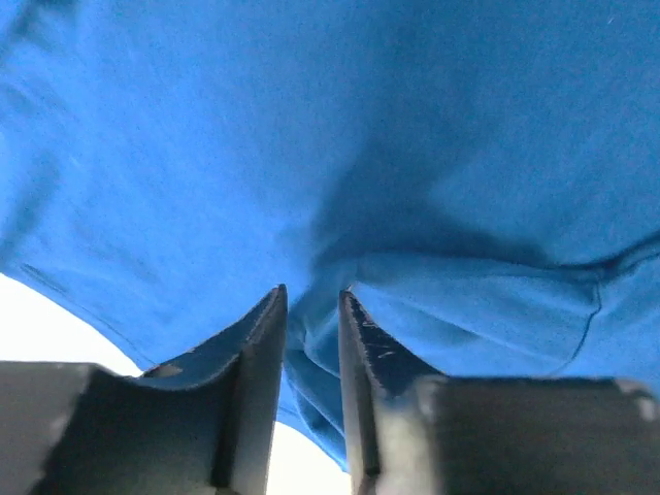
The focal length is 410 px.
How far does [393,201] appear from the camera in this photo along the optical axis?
0.161 m

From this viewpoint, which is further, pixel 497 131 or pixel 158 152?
pixel 158 152

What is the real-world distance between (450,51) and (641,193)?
8.3 cm

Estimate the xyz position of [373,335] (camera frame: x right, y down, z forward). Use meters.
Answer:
(0.011, 0.021, 0.099)

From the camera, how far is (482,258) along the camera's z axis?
168 mm

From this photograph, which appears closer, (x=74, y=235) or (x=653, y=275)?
(x=653, y=275)

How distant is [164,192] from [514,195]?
0.478 feet

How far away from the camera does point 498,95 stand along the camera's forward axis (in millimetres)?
126

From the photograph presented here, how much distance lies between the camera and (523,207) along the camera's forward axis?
0.151 metres

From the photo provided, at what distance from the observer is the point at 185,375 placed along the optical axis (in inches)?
2.77

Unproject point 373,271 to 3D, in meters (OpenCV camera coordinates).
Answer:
(0.019, 0.009, 0.173)

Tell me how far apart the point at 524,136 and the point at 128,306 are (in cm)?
22.8

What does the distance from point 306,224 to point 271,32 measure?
0.251 feet

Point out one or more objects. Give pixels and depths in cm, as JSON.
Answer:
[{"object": "blue cloth", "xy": [413, 155], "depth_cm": 14.6}]

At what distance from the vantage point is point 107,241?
8.23 inches

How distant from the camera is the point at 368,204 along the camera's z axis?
16.4 cm

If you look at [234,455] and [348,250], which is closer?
[234,455]

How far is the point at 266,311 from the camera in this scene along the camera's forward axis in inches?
4.59
